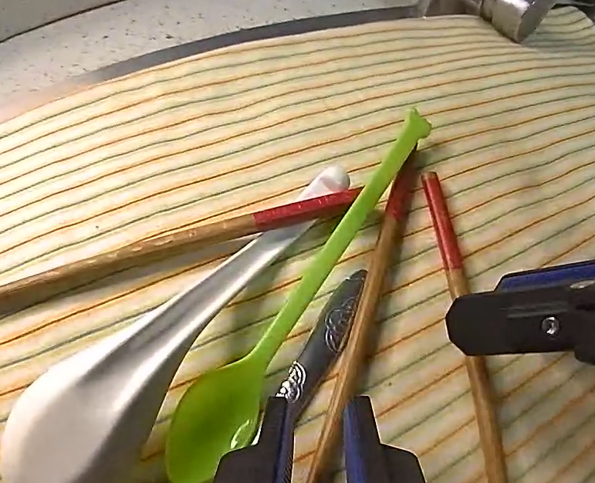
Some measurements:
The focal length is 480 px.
(1) Do you see a chopstick anywhere?
Solution: yes
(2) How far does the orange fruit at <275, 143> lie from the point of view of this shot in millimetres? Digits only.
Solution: not visible
(3) Give a pixel on a striped cloth, and its distance along the optical axis in millimetres.
Solution: <559, 146>, 220mm
(4) Do you see a white soup spoon anywhere?
Solution: yes
(5) depth of the dark metal utensil handle
[millimetres] Digits only.
Solution: 154
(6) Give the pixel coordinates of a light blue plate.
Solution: light blue plate not found
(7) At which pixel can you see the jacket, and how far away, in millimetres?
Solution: jacket not found
